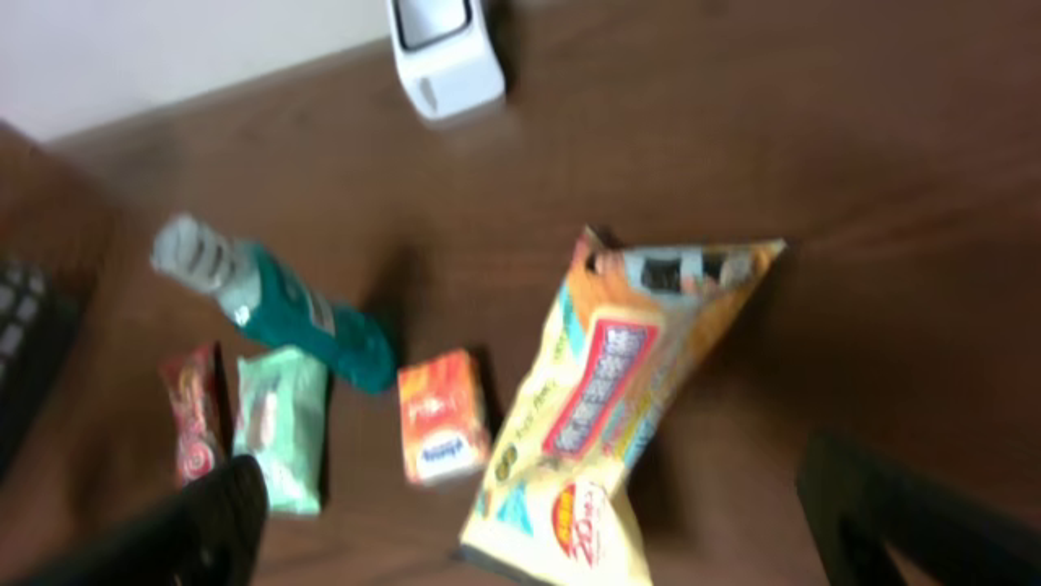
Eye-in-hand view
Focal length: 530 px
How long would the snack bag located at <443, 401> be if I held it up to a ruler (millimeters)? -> About 74 mm.
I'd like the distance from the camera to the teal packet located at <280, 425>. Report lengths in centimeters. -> I'd say 36.8 cm.
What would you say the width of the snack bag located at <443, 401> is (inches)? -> roughly 2.1 in
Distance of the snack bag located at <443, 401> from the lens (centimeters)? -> 33.1 cm from the camera.
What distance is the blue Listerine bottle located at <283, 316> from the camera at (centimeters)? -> Roughly 29.5 cm from the viewpoint.
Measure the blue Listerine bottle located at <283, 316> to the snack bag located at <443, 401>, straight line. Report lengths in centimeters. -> roughly 10.7 cm
